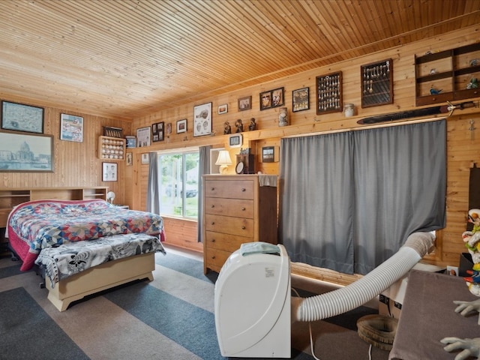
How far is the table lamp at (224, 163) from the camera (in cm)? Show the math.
Edges: (222, 149), (222, 174)
Physical span ≈ 36.3 cm
Span in the image = 174 - 149 = 25 px
Focal length ≈ 260 px
Depth = focal length · physical span / span in the image = 260 · 36.3 / 25 = 377.5 cm
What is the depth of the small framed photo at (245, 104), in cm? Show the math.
Edges: (244, 96), (244, 110)
Physical span ≈ 22.2 cm
Span in the image = 110 - 96 = 14 px
Depth = focal length · physical span / span in the image = 260 · 22.2 / 14 = 412.3 cm
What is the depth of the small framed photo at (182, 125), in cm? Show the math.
Edges: (182, 119), (182, 133)
Physical span ≈ 26.8 cm
Span in the image = 133 - 119 = 14 px
Depth = focal length · physical span / span in the image = 260 · 26.8 / 14 = 497.7 cm
